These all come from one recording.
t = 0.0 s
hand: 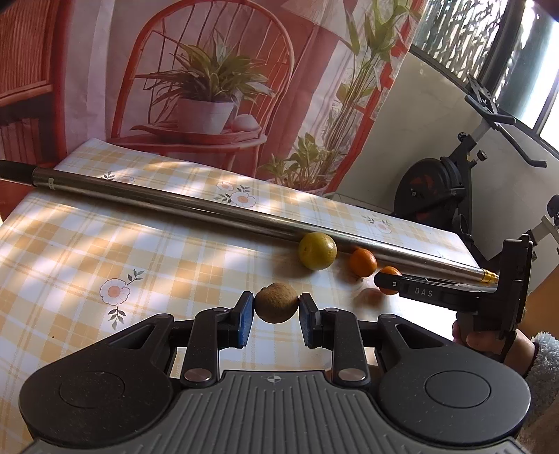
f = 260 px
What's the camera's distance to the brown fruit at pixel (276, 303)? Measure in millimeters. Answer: Looks like 138 mm.
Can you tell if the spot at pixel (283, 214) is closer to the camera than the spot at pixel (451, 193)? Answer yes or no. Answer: yes
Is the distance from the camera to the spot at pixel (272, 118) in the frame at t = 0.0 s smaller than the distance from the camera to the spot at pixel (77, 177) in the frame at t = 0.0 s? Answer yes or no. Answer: no
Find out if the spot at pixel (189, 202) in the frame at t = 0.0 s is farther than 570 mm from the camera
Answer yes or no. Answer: no
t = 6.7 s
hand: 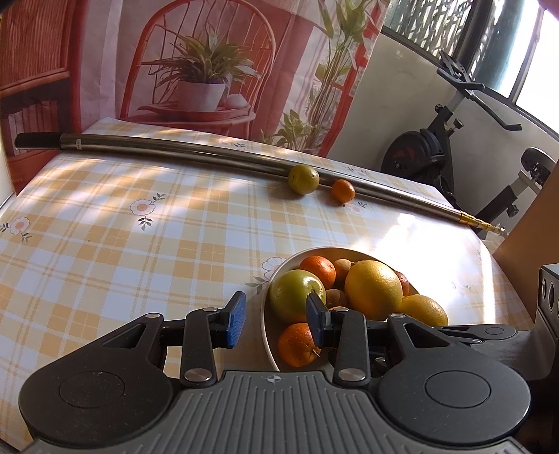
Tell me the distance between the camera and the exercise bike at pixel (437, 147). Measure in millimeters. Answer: Looks like 1073 mm.
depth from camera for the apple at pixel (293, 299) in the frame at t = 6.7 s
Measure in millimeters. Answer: Somewhere near 198 mm.
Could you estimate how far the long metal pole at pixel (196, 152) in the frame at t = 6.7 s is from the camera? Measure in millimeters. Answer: That's 374 mm.
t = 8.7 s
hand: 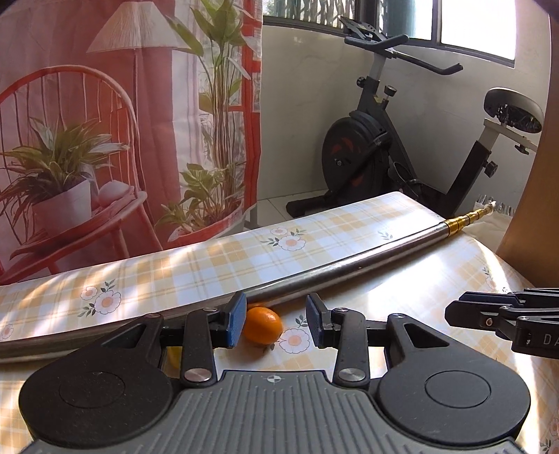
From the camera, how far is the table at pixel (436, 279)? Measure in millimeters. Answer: 316 mm.
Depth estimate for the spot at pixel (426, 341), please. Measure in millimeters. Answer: 75 mm, roughly.
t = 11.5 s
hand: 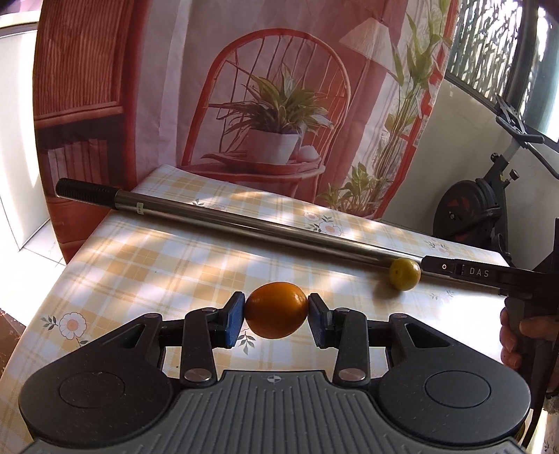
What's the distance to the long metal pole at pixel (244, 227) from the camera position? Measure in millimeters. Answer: It's 339 mm away.
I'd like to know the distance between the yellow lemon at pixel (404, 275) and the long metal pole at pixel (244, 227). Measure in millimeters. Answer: The distance is about 226 mm.
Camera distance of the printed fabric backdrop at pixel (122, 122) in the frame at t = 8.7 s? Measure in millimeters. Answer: 466 mm from the camera.
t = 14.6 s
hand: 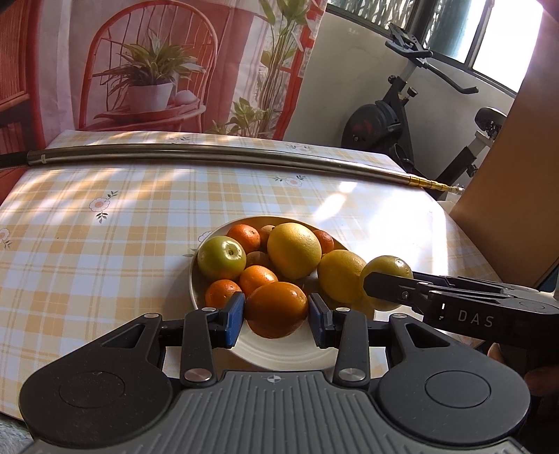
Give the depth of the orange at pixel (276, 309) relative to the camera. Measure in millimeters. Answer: The orange at pixel (276, 309) sits about 134 mm away.
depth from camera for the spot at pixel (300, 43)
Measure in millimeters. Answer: Approximately 859 mm.
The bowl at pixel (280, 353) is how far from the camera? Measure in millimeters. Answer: Somewhere near 223 mm.
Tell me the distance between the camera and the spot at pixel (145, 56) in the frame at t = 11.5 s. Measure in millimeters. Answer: 333 mm, roughly.
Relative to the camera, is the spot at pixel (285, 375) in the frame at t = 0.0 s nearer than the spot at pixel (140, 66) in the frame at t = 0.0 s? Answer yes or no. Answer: yes
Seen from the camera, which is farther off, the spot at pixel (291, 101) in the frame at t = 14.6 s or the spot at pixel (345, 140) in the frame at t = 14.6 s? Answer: The spot at pixel (345, 140) in the frame at t = 14.6 s.
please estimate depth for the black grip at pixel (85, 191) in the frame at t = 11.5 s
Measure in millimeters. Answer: Estimated at 312 mm.
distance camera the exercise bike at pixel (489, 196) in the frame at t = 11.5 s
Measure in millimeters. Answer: About 959 mm.
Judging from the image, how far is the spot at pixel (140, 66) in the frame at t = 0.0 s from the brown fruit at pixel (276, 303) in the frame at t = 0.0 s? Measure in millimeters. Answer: Close to 508 mm.
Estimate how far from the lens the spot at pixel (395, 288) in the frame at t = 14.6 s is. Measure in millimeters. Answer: 168 mm from the camera.
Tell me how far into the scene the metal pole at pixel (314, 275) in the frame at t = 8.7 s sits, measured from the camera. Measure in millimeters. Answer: Looks like 289 mm.
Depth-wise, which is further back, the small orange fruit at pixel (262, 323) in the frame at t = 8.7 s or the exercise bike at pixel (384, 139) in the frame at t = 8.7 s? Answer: I'd go with the exercise bike.
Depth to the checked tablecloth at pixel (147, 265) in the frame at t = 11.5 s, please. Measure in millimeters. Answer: 270 mm.
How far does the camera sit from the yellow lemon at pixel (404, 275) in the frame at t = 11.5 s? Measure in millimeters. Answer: I'd say 320 mm.
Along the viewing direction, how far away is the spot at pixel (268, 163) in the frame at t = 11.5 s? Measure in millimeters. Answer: It's about 636 mm away.
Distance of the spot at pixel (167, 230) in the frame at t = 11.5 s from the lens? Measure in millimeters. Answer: Somewhere near 324 mm.
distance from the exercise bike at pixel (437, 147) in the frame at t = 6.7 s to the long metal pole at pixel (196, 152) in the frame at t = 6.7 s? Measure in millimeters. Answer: 1212 mm or so.
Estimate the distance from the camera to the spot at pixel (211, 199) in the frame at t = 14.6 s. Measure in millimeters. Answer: The camera is 372 mm from the spot at pixel (211, 199) in the frame at t = 14.6 s.
